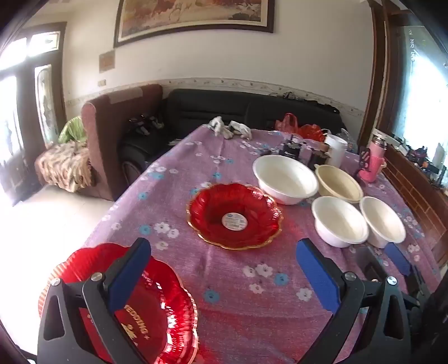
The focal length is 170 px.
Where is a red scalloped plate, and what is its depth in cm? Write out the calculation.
Pixel: (260, 225)
Edge pixels: (187, 210), (280, 222)
Span in pixels = √((280 - 187)² + (222 - 210)²) = 94 px
Real span ≈ 16.2 cm
Depth = focal length · real span / span in pixels = 170 · 16.2 / 94 = 29.3 cm
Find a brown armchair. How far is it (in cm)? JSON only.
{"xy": [105, 115], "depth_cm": 94.6}
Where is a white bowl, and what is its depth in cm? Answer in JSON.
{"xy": [287, 180], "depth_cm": 41.5}
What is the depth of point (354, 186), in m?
0.372
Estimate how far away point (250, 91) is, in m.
1.564
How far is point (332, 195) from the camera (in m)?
0.330
